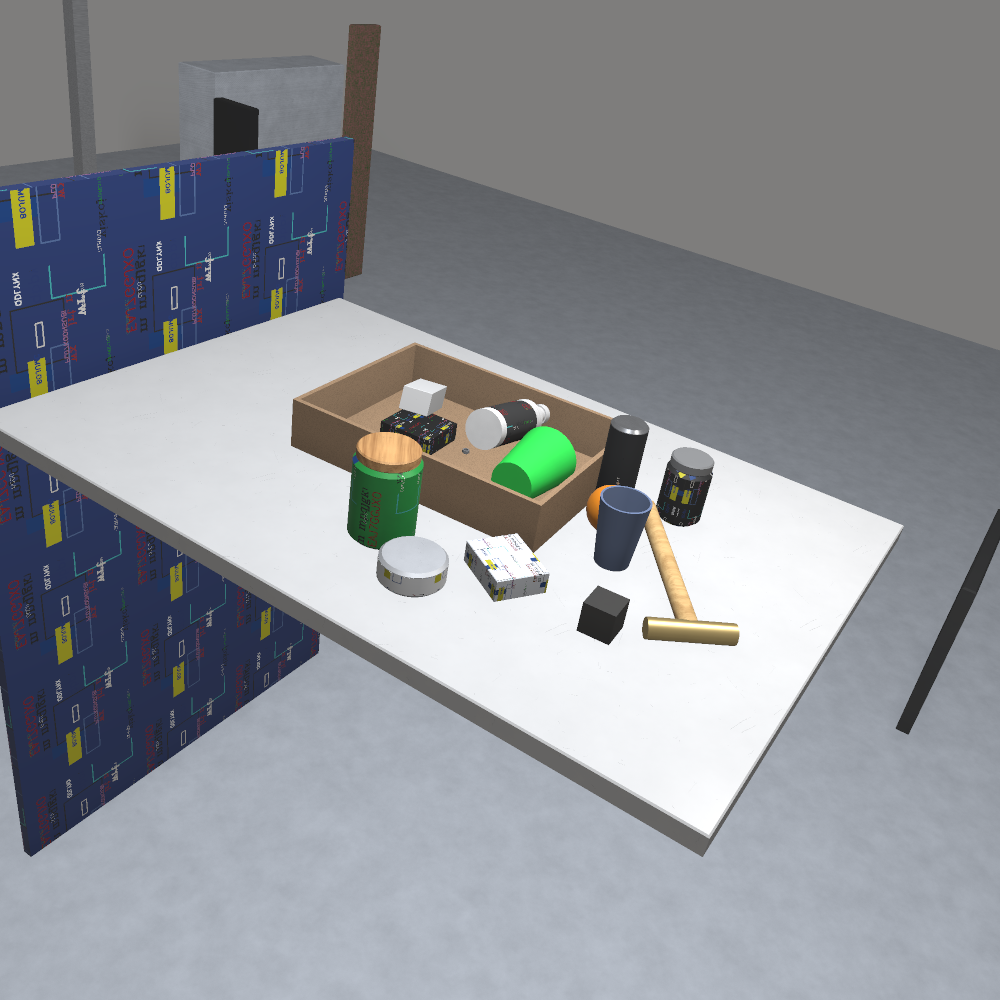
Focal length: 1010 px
What's the camera depth reading for the jar seen at (384, 488)? -> 4.0 ft
What's the camera depth reading for the box seen at (506, 567)? -> 4.0 ft
What's the camera depth reading for pixel (521, 391)? -> 5.2 ft
What's the camera depth reading for pixel (548, 571)? -> 4.2 ft
What's the camera depth reading for pixel (700, 933)? -> 6.3 ft
